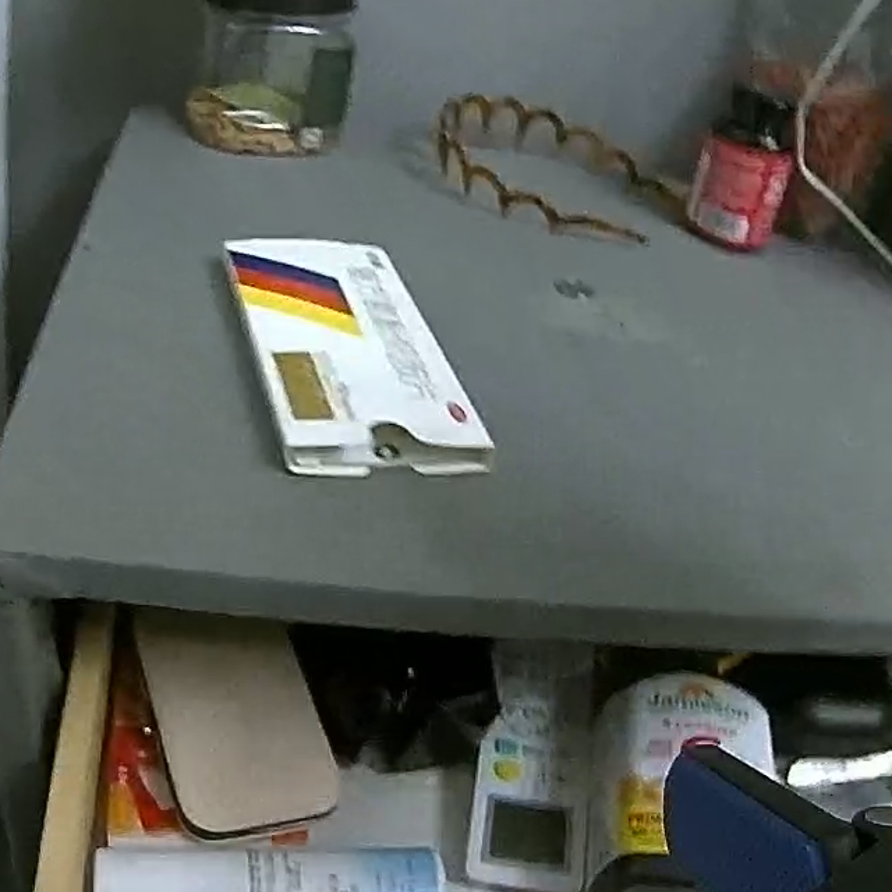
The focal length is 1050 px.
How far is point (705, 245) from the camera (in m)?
0.545
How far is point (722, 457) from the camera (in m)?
0.370
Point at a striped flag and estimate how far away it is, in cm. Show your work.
Position in the image: (297, 287)
Edge pixels: (232, 272), (353, 309)
Size in the image = √((353 - 232)² + (309 - 272)²) = 127 px
Physical size ≈ 5.3 cm
Depth = focal length × physical size / size in the image = 1050 × 5.3 / 127 = 43.8 cm
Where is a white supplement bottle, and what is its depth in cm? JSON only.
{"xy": [639, 740], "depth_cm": 37.8}
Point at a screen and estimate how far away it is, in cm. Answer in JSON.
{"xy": [523, 811], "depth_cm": 39.2}
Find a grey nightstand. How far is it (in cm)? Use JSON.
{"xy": [641, 491], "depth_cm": 34.6}
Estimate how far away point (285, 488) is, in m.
0.326
